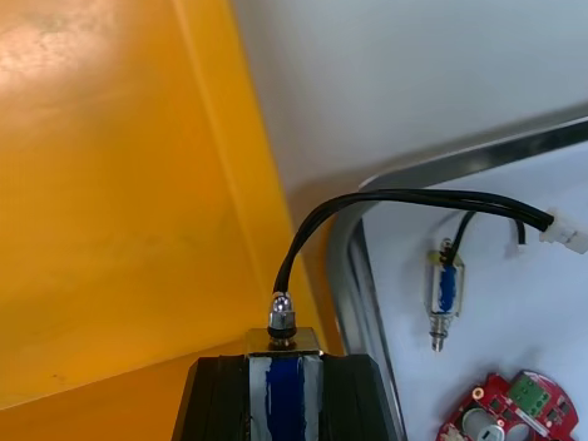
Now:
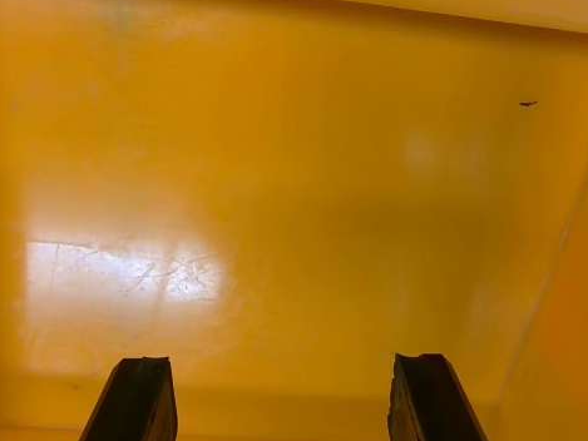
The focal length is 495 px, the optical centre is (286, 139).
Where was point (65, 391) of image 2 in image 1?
out of view
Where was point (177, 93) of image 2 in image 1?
out of view
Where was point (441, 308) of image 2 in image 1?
out of view
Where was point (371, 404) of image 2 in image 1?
out of view
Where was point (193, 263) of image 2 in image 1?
out of view
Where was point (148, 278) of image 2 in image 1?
out of view
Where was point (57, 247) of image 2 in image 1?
out of view
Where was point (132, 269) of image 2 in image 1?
out of view
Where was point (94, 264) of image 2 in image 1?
out of view
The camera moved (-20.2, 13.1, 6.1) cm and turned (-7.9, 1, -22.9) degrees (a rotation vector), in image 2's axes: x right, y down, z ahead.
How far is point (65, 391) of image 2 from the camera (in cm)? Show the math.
Same point in image 1: out of view, so can't triangulate
Depth by eye ≈ 27.8 cm
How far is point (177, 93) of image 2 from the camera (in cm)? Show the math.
Same point in image 1: out of view, so can't triangulate
Depth by eye ≈ 21.6 cm
